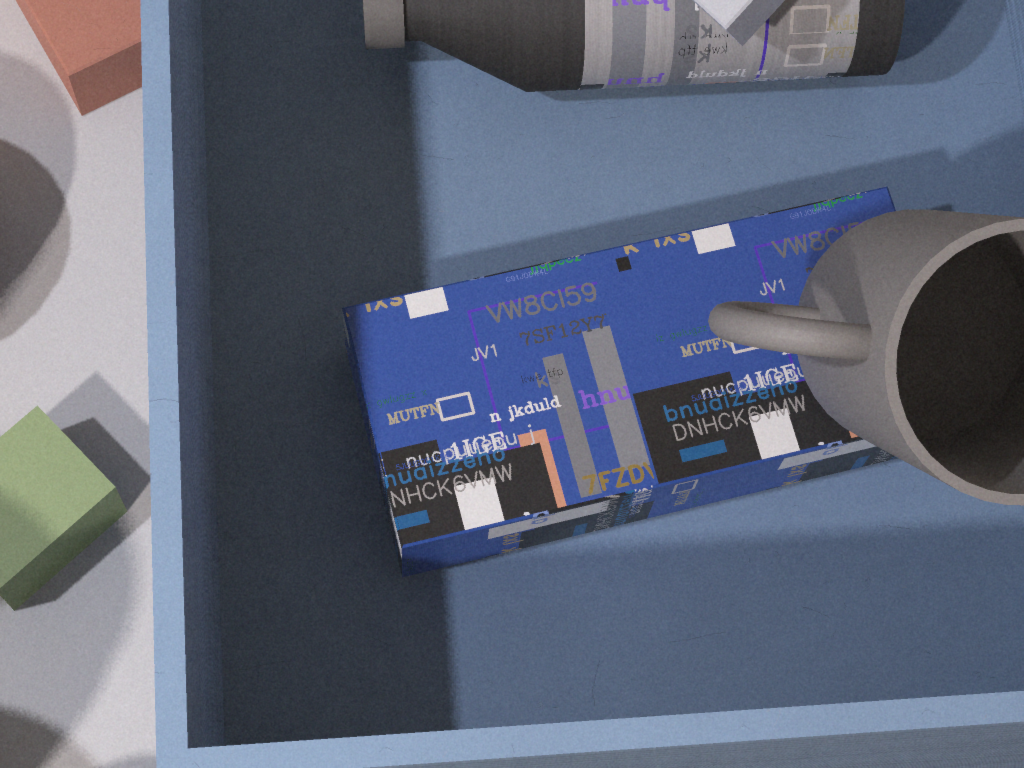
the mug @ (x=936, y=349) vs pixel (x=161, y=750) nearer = pixel (x=161, y=750)
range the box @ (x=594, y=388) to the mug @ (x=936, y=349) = 10.6 centimeters
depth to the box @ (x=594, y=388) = 64.1 centimeters
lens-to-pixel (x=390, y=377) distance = 63.9 centimeters
